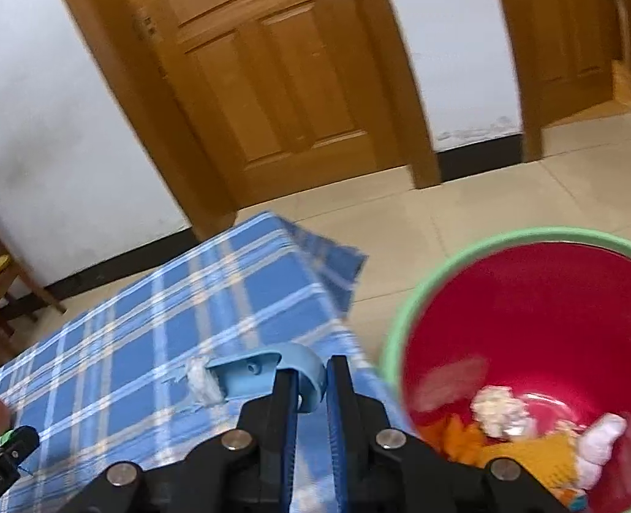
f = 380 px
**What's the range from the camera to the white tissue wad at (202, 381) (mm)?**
Around 133mm.

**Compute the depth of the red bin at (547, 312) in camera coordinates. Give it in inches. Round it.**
Maybe 12in.

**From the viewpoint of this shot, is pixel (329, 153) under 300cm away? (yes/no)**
Yes

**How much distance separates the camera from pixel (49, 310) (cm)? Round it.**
The depth is 176cm.

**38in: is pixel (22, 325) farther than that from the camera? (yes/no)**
Yes

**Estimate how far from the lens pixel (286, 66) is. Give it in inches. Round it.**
Maybe 50in.

